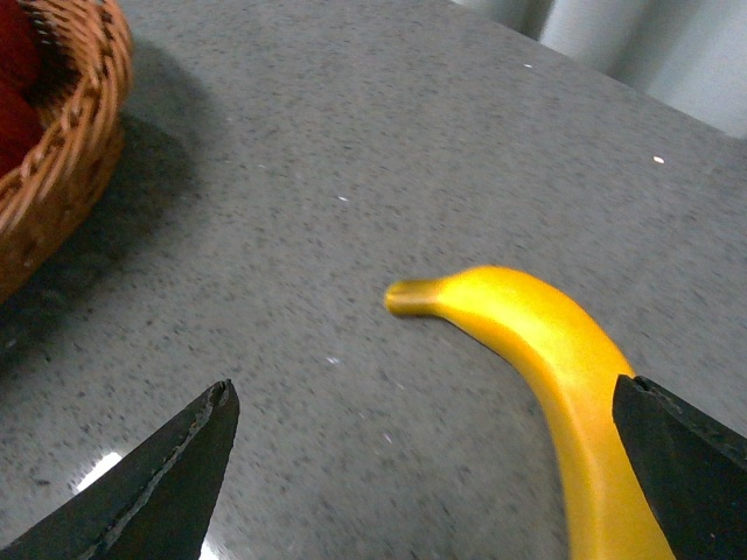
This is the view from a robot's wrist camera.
Hand placement for shoving the banana @ column 525, row 320 toward the gripper: left or right side of it, from the camera's view?
right
Swiping the banana @ column 525, row 320 toward the gripper: left or right, from the camera's view?
left
